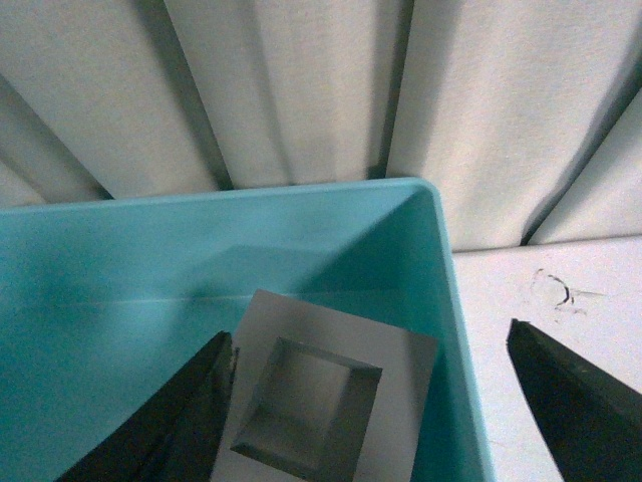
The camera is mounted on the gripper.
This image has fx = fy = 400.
(1) How far does the point at 413,44 lie from the point of view of this shot? I need it in inches. Number only.
Solution: 5.9
(2) The point at 121,378 — depth? I need it in inches. Number only.
Solution: 10.7
(3) The cube at 321,403 or the point at 607,391: which one is farther away from the camera?
Solution: cube at 321,403
(4) The point at 478,229 closer than 6.1 inches to the lens? (yes/no)
Solution: No
